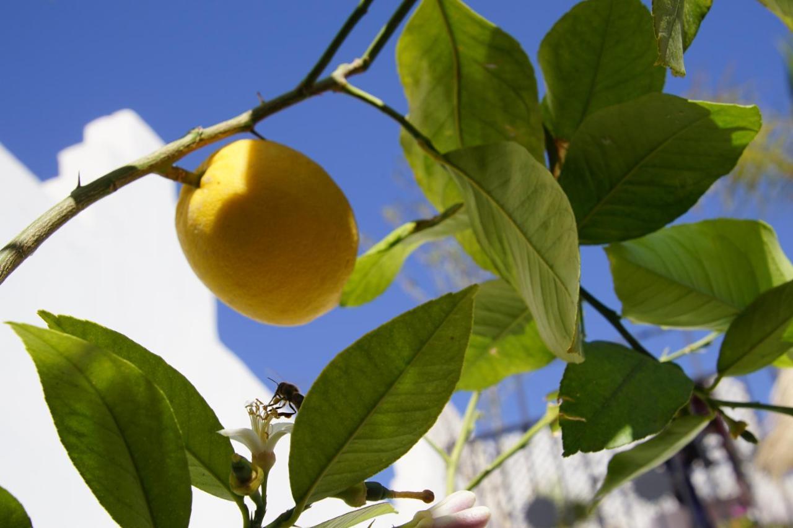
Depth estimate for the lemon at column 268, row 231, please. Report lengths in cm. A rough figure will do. From the lens, the lemon at column 268, row 231 is about 43cm away.
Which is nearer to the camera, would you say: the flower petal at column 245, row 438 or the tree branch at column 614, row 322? Comparing the flower petal at column 245, row 438 with the tree branch at column 614, row 322, the nearer to the camera is the flower petal.
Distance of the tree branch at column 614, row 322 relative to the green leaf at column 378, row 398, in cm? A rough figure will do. A straight line from the green leaf at column 378, row 398 to the tree branch at column 614, row 322 would be 19cm long.
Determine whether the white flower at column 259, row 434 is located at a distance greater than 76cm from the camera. No.
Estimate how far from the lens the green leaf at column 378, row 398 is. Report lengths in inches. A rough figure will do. The distance from the camera to the green leaf at column 378, row 398 is 13in.
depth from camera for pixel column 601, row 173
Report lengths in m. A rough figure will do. The z-distance from the camera to pixel column 601, row 173 is 0.46m.
